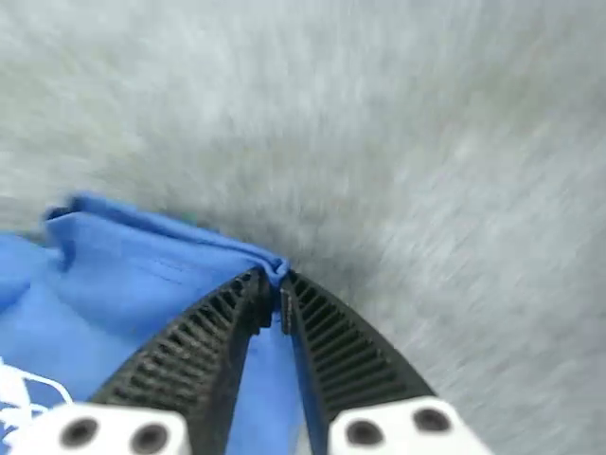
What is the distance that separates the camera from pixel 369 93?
7.11 inches

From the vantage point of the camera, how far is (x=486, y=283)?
197 mm

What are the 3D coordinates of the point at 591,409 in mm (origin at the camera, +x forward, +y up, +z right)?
(206, -89, 142)

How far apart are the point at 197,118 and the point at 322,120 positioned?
58 millimetres

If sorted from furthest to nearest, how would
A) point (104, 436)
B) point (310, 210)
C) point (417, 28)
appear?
point (310, 210)
point (417, 28)
point (104, 436)

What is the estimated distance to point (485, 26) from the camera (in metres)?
0.17

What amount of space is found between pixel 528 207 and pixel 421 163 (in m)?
0.05

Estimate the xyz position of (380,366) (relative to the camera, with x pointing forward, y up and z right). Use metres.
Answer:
(0.092, -0.030, 0.018)

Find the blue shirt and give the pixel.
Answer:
(133,295)

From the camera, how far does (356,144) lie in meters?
0.19

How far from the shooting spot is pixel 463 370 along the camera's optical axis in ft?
0.69

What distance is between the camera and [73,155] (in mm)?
212

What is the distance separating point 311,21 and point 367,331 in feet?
0.43

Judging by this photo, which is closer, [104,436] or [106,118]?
[104,436]

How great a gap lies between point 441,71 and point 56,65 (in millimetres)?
172

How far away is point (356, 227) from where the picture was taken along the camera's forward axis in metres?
0.20

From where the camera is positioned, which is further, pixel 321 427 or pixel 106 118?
pixel 106 118

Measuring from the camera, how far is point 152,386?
0.281ft
